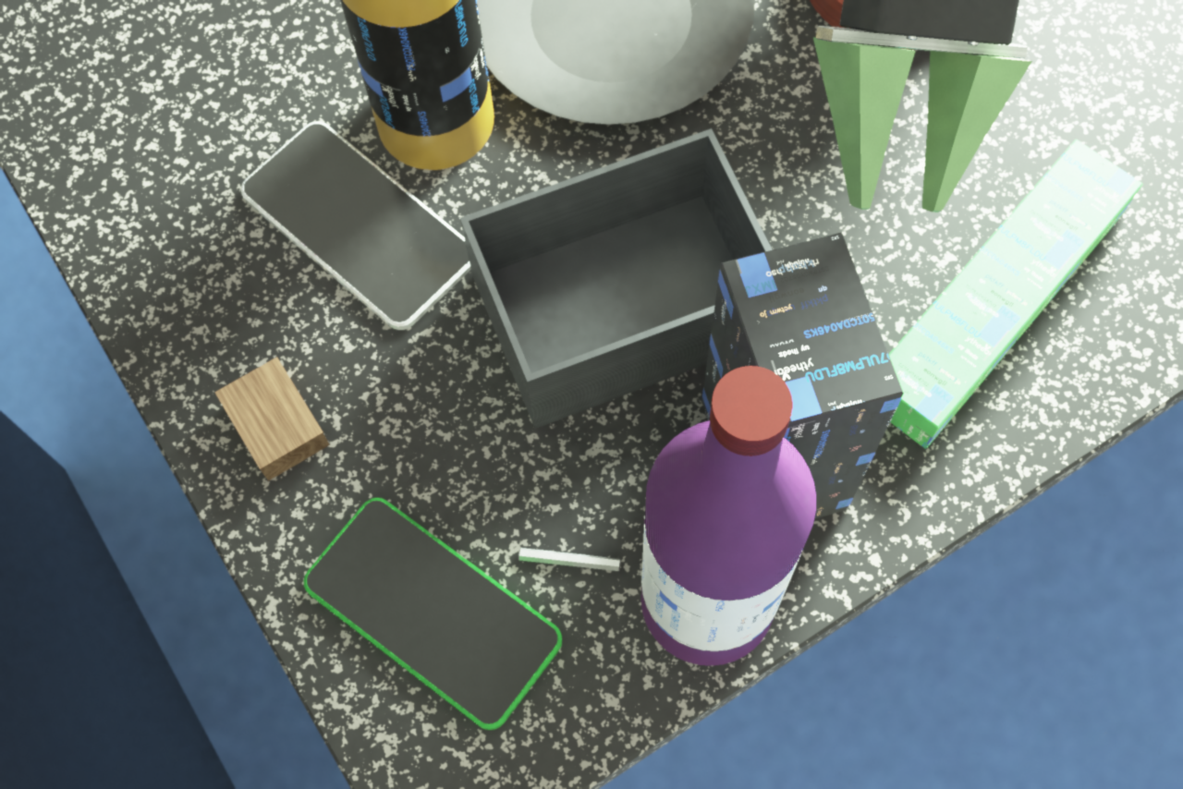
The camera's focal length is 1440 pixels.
What is the distance between the camera and the bin at (611,273)? [mm] No need to be exact. Answer in a sentence.
Answer: Relative to the camera, the bin at (611,273) sits at a depth of 889 millimeters.
Estimate the distance from the camera to the spot at (250,770). [mm] No need to be exact. Tell me briefly.
Answer: The spot at (250,770) is at a depth of 1688 millimeters.
The phone at (433,612) and the spot at (835,451): distance? [mm] No need to be exact. Answer in a sentence.
Answer: From the phone at (433,612) to the spot at (835,451) it is 246 millimeters.
Depth ordering question: the phone at (433,612) in front of the bottle at (725,523) relative to the camera? Return a boolean.
Answer: False
